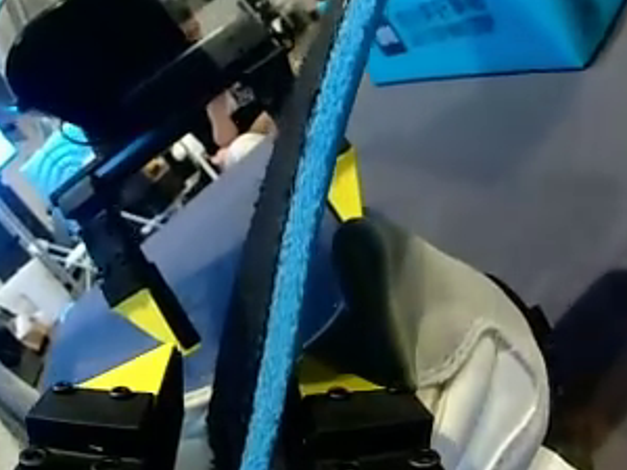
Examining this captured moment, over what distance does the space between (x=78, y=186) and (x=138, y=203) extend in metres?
2.542

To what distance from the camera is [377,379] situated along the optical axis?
11.0 centimetres

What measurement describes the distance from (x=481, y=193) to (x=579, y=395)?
0.170 m

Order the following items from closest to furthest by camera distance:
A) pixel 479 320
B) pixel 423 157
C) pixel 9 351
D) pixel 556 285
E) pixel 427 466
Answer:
pixel 427 466 → pixel 479 320 → pixel 556 285 → pixel 423 157 → pixel 9 351

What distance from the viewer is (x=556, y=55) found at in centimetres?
31.2

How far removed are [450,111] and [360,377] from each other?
1.162ft

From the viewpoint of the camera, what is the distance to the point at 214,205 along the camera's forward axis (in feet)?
2.208

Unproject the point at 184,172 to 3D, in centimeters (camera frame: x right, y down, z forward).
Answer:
(-83.2, -40.5, 275.3)

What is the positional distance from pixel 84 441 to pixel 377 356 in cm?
7.1

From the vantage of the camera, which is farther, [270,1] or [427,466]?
[270,1]

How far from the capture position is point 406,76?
0.530m

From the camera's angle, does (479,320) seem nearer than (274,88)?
Yes

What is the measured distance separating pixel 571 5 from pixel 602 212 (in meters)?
0.190

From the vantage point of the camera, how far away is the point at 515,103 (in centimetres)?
33.8

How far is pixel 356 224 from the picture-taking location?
116mm

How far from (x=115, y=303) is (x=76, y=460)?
0.123 meters

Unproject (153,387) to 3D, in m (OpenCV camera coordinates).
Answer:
(-0.034, 0.035, 0.090)

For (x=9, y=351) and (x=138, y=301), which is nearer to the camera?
(x=138, y=301)

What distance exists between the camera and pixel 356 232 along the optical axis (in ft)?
0.377

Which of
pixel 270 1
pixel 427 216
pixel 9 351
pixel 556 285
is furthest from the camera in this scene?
pixel 270 1

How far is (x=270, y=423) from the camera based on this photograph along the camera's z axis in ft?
0.224

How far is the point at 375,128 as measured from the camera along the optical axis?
0.497m

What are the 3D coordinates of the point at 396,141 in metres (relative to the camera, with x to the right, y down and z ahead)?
(0.086, -0.094, 0.439)
